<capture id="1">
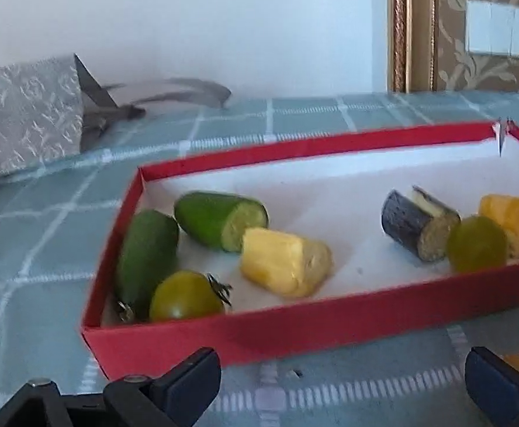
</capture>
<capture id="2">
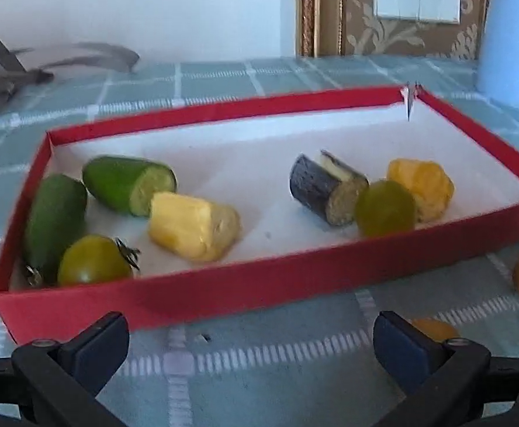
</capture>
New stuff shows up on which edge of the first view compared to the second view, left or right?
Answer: left
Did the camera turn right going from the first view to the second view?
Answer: yes
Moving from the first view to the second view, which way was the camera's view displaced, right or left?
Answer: right
